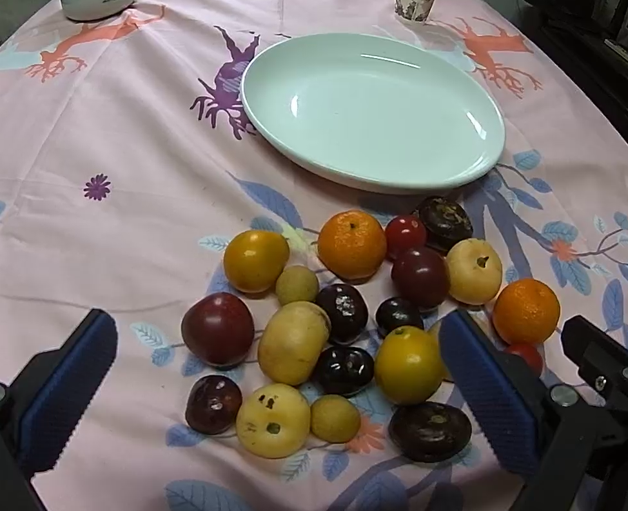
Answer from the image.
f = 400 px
Prompt: camera to the spot at pixel <395, 404> distance pls
Measure in millimetres. No need to be exact. Answer in JSON.
Response: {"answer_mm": 216}

Prompt: From where this photo was taken, how far away is the spot at pixel <414, 79>, in millimetres? No need to be exact. Answer in JSON.
Response: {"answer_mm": 408}

Prompt: So how far is the spot at pixel <242, 473> from the spot at pixel <411, 70>, in millimetres? No need to be exact. Answer in JSON.
Response: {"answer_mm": 424}

Prompt: The spot at pixel <411, 70> and the spot at pixel <61, 499>: which is further from the camera? Answer in JSON.
Response: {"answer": "spot at pixel <411, 70>"}

